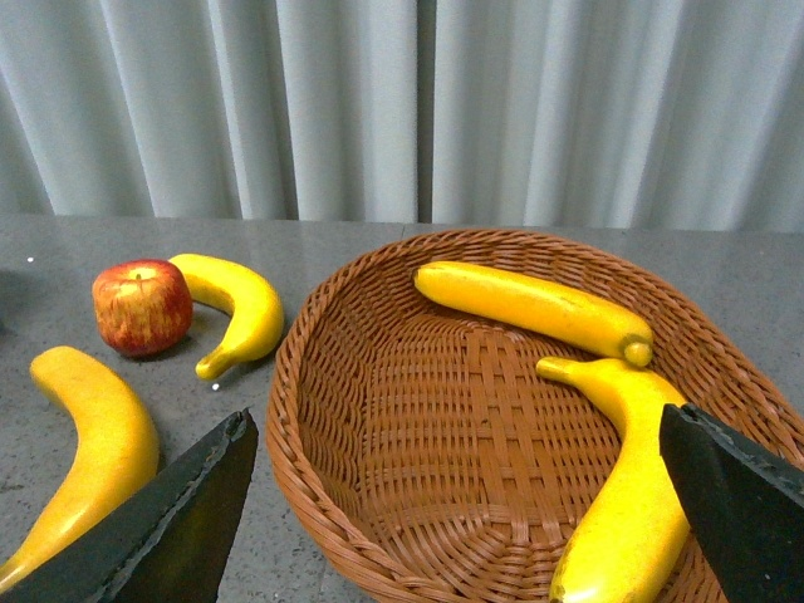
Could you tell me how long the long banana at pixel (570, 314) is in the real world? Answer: Roughly 17.3 cm.
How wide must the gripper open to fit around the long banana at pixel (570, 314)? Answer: Roughly 3.7 cm.
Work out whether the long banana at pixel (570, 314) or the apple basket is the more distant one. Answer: The long banana.
